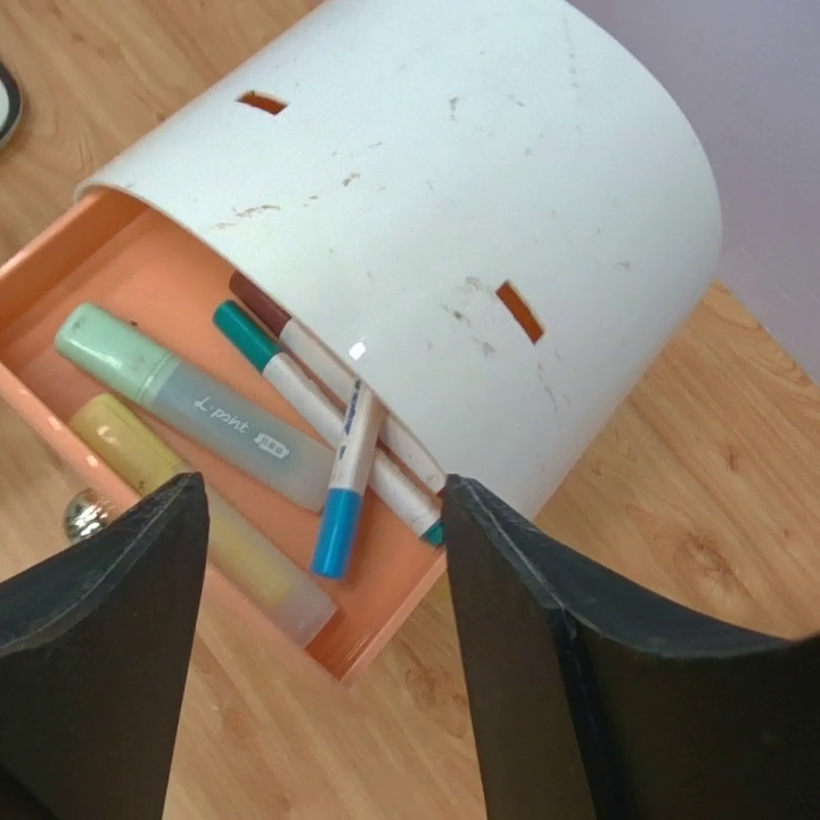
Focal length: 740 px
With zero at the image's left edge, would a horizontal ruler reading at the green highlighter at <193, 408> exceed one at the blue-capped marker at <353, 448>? no
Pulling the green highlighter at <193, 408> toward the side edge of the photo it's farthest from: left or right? right
